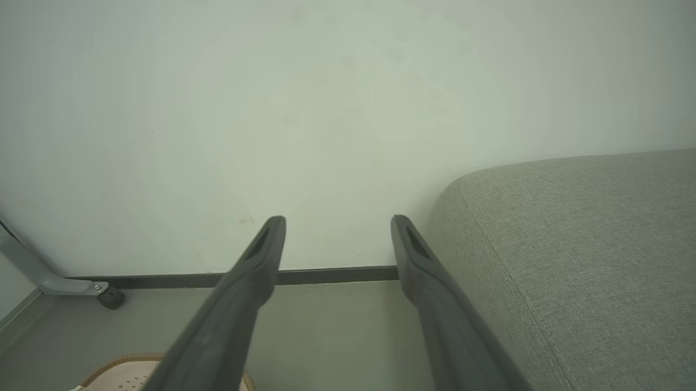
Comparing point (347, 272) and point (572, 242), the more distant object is point (347, 272).
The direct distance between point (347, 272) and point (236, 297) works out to 23.4 in.
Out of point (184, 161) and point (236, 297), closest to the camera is point (236, 297).
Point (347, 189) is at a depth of 20.6 in.
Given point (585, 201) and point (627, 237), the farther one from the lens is point (585, 201).
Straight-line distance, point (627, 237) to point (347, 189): 15.6 in.
